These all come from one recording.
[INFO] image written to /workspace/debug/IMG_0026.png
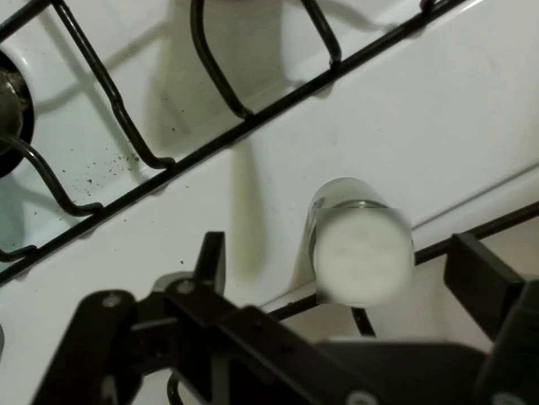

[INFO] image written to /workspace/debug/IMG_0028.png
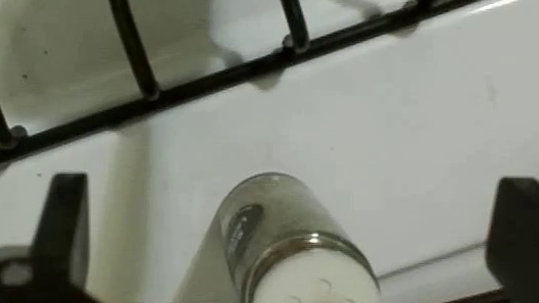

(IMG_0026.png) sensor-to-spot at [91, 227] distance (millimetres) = 265
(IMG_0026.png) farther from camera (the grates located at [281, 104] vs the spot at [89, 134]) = spot at [89, 134]
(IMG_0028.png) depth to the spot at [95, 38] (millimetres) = 307
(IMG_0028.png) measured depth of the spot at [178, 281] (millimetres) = 312
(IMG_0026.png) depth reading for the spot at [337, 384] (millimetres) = 73
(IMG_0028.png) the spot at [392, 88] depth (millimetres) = 310
